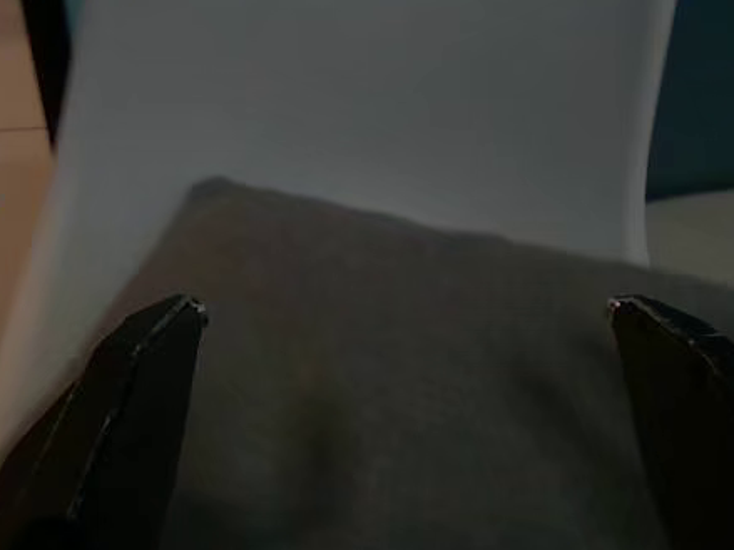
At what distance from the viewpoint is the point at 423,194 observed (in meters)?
0.464

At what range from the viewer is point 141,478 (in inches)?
3.23

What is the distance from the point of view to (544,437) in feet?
1.008

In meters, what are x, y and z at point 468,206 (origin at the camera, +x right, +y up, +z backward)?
(0.070, 0.047, -0.467)

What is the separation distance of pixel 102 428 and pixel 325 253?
297mm

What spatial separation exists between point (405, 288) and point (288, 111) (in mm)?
155

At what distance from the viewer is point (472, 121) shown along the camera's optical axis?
45.0 centimetres

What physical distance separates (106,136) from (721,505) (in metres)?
0.402

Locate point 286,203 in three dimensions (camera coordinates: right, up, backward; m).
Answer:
(-0.048, 0.044, -0.411)

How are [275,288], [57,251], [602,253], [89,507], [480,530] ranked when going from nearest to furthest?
[89,507] < [480,530] < [275,288] < [57,251] < [602,253]

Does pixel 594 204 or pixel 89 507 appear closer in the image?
pixel 89 507

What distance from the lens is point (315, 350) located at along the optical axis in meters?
0.322

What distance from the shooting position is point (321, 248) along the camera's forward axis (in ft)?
1.227

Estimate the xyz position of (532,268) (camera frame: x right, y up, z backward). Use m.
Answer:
(0.090, 0.004, -0.375)

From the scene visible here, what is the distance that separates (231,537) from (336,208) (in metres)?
0.203

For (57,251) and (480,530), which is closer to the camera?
(480,530)

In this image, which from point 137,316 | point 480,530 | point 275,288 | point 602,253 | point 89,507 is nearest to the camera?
point 89,507

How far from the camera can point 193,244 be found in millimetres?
379

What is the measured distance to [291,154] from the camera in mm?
447

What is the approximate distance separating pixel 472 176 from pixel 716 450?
39.3 centimetres

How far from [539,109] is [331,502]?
0.290 meters

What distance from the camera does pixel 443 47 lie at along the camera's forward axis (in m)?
0.424
